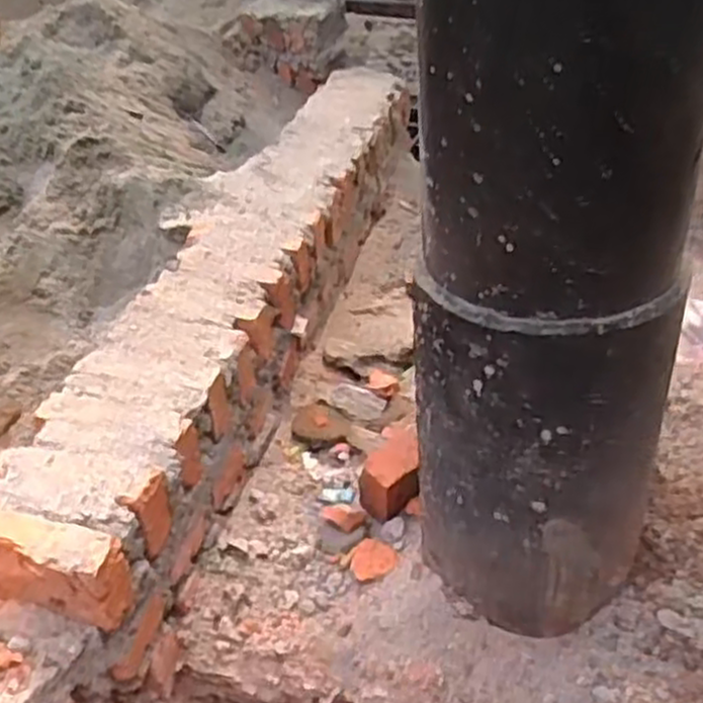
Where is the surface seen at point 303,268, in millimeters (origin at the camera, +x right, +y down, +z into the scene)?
(-61, -107, 1031)

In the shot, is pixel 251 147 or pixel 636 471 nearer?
pixel 636 471

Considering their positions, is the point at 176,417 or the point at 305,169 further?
the point at 305,169

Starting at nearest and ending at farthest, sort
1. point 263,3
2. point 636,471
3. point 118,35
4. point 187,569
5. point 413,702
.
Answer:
point 636,471, point 413,702, point 187,569, point 118,35, point 263,3

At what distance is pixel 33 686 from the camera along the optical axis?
25.28 inches

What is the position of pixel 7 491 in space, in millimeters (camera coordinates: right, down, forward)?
(-299, 121, 700)

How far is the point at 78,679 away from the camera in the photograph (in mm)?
672

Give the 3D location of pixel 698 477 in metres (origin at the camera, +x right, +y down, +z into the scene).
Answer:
(0.367, 0.133, 0.867)

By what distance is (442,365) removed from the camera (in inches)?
23.90

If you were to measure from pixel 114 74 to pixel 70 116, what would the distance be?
0.215 m

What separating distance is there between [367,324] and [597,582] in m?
0.547

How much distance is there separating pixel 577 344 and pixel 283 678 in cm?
45.0

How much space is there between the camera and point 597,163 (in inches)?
18.53

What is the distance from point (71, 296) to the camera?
1206 millimetres

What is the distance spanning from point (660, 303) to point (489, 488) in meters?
0.198

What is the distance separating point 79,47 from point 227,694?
49.55 inches

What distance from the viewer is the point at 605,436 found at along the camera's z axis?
0.595 metres

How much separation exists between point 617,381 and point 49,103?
1.168 metres

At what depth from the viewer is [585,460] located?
1.981 ft

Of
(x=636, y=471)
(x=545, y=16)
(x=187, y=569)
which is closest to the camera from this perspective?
(x=545, y=16)

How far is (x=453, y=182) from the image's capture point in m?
0.517

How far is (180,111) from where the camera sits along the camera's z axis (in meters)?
1.606

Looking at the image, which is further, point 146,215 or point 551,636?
point 146,215
